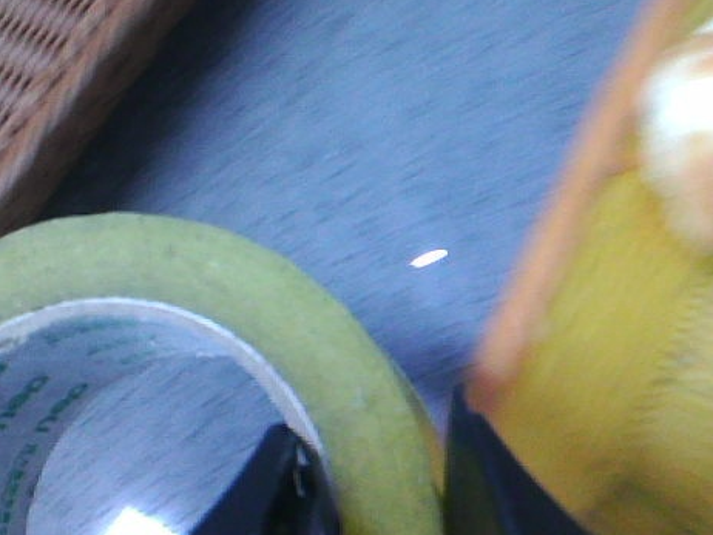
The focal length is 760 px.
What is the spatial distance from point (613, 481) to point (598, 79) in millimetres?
162

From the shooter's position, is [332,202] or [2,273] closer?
[2,273]

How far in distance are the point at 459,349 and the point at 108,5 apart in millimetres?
174

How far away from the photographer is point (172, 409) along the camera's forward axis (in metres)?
0.279

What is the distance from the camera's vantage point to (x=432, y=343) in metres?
0.274

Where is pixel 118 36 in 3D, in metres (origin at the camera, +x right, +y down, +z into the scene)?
(-0.083, -0.081, 0.267)

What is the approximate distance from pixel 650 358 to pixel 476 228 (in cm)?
8.1

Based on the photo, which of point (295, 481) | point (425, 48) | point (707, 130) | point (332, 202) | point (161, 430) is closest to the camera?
point (295, 481)

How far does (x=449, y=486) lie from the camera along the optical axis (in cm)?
10.7

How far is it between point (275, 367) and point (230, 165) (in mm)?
217

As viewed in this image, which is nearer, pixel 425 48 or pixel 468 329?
pixel 468 329

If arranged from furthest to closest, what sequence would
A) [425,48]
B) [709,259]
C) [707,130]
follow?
1. [425,48]
2. [709,259]
3. [707,130]

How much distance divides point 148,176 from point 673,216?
0.206 metres

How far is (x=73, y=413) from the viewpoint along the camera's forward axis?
153 mm

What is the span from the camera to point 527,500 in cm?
8.7

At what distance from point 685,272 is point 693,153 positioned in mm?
50

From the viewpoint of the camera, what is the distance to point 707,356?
0.248 m

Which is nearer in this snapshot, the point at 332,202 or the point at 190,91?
the point at 332,202

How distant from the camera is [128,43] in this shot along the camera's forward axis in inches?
11.09

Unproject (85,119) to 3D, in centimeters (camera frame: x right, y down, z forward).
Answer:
(-10.0, -5.5, 28.4)

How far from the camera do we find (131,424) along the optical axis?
0.279 metres

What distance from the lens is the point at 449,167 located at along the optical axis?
11.85 inches

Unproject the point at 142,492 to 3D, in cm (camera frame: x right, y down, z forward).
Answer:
(-7.5, 7.9, 26.9)
